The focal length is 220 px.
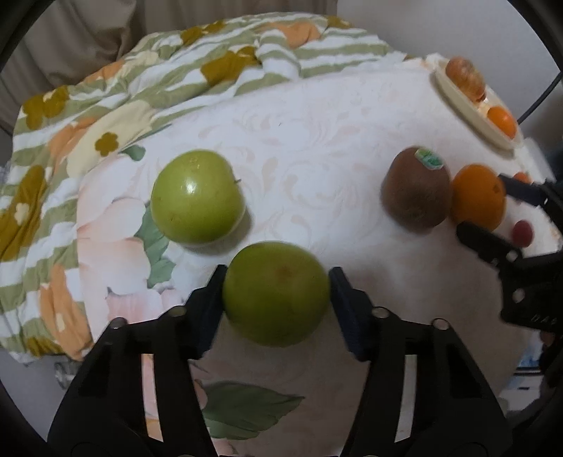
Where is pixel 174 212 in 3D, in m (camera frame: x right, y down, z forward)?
(-0.051, -0.002, 0.096)

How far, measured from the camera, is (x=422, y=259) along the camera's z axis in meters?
0.13

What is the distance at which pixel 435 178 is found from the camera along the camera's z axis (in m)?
0.11

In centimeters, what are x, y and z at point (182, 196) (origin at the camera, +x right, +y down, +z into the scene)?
(-4.7, -0.9, 9.6)

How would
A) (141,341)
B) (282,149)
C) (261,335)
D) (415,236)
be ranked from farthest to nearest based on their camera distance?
(282,149), (415,236), (261,335), (141,341)

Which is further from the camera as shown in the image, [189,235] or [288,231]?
[288,231]

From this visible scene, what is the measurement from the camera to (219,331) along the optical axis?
4.38 inches

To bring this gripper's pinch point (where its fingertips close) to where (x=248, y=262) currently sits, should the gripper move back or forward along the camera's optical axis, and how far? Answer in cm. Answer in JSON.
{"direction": "back", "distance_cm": 4.3}

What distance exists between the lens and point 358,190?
0.15m

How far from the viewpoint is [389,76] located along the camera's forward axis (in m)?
0.22

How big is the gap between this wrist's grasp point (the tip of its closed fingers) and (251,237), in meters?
0.03

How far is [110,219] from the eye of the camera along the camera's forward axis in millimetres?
136

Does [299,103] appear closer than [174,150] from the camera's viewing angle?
No

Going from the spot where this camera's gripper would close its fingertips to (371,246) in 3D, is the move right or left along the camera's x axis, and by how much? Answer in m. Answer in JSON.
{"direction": "right", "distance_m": 0.060}

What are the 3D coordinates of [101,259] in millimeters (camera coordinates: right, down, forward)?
(-139, 34, 123)

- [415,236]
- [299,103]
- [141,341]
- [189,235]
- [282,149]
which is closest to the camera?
[141,341]

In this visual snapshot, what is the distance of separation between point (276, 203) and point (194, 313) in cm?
8.8

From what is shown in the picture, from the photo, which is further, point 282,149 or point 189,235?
point 282,149

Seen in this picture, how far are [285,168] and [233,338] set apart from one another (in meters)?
0.12

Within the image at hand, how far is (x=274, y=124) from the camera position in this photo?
173 millimetres

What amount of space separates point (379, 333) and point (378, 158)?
5.48 inches

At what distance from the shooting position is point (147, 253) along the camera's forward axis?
0.421ft

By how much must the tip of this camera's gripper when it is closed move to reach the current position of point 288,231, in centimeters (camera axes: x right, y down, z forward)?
(0.5, -2.4, 0.6)

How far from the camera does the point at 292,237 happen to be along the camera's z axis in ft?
0.44

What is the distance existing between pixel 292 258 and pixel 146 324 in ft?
0.23

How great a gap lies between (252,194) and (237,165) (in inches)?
1.09

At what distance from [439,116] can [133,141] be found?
1.151 ft
